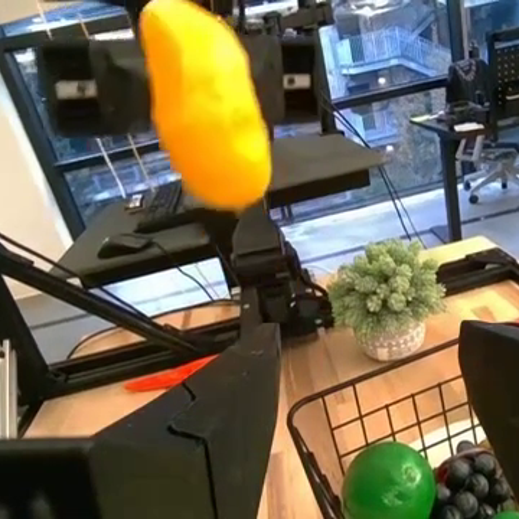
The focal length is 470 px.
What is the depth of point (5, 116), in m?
3.154
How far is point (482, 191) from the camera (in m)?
3.833
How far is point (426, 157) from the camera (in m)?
3.732
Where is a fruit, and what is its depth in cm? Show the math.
Position in the image: (388, 483)
Endpoints: (345, 480), (434, 480)
Apparent size = 434 - 345 = 89 px
Actual size ≈ 6.4 cm
Distance from the camera = focal length * actual size / apparent size = 470 * 6.4 / 89 = 33.8 cm
